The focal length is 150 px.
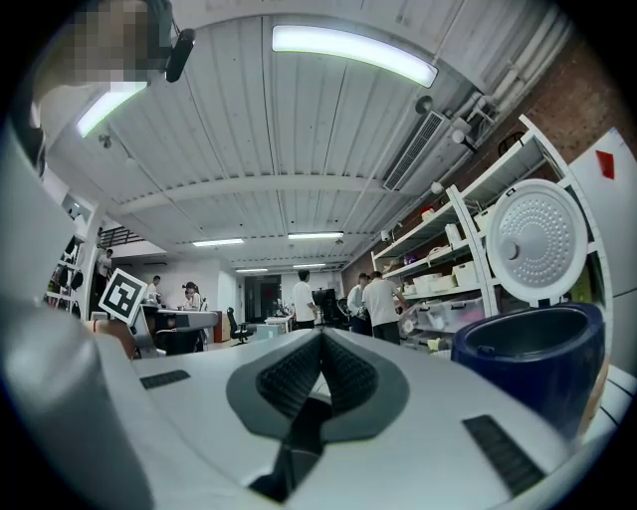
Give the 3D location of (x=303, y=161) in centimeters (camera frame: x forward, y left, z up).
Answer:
(183.1, 26.4, 126.9)

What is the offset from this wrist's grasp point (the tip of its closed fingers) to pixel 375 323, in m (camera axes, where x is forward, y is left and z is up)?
(1.593, -0.661, -0.781)

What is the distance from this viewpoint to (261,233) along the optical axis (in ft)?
11.71

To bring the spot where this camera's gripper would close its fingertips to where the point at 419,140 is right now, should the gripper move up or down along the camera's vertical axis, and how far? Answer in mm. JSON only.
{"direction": "up", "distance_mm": 1368}

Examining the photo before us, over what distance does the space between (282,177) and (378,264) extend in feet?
7.66

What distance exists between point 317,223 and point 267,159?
190.8 centimetres

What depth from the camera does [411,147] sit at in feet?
4.63

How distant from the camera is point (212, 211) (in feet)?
8.14

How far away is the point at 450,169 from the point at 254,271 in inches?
229.94

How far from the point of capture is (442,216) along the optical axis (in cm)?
141.9

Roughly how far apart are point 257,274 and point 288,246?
189.1 centimetres

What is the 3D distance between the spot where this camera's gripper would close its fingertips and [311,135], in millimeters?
1999

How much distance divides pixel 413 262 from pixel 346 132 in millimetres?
1972

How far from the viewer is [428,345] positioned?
52.55 inches

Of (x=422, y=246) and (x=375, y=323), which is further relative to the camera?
(x=422, y=246)

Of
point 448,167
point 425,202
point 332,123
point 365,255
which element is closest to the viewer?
point 332,123

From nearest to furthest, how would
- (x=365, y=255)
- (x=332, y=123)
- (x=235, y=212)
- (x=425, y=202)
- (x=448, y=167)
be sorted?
(x=332, y=123) → (x=448, y=167) → (x=425, y=202) → (x=235, y=212) → (x=365, y=255)

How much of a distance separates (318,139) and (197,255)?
517.8 centimetres

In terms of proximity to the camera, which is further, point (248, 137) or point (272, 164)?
point (272, 164)

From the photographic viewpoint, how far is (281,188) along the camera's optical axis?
2.01 m

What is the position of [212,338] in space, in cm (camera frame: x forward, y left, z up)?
(340.5, 314.9, -236.7)

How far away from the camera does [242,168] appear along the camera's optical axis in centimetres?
176.0

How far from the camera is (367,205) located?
2.92 meters

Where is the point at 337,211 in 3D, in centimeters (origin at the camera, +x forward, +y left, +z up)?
(306.0, -32.2, 91.8)

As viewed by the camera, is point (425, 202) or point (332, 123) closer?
point (332, 123)

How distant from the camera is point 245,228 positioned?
10.675 ft

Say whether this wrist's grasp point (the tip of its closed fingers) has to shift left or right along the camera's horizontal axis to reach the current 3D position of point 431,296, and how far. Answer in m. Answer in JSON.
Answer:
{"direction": "right", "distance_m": 1.278}
